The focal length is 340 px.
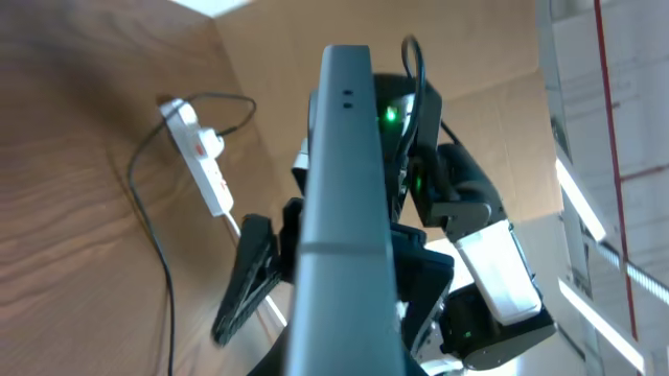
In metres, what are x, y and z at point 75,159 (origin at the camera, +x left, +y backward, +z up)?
(0.284, -0.365, 0.032)

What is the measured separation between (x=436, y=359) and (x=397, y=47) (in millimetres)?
740

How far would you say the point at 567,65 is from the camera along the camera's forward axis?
2977mm

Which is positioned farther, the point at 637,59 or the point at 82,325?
the point at 637,59

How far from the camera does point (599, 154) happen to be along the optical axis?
124.43 inches

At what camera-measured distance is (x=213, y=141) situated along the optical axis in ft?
1.877

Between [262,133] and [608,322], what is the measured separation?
3.771 metres

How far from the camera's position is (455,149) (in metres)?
0.336

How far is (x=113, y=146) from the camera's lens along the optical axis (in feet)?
1.393

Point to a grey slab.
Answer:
(335, 209)

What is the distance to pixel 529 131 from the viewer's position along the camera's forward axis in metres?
0.919

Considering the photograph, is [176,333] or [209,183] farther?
[209,183]

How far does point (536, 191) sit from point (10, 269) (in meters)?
1.091

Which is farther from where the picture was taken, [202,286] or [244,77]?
[244,77]

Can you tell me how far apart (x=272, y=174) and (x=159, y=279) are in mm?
595

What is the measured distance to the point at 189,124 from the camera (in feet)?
1.849

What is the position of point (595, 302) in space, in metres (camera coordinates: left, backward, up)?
(-2.779, -3.618, -1.227)

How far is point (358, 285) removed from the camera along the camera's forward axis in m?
0.064
